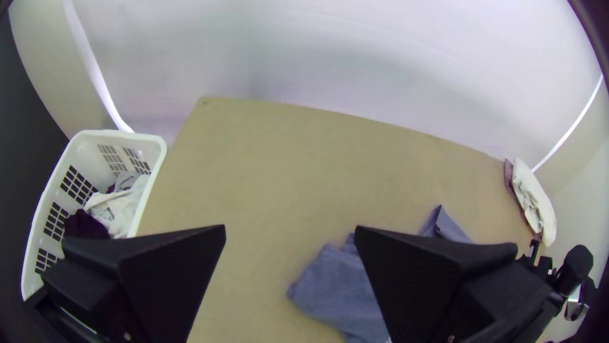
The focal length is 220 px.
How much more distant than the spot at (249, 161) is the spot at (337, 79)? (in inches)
3.8 inches
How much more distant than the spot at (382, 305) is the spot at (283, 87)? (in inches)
18.0 inches
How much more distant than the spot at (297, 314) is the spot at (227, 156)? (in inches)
5.2 inches
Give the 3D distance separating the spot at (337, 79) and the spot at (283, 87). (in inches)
5.5 inches
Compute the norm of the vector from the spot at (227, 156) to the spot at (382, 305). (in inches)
14.5 inches
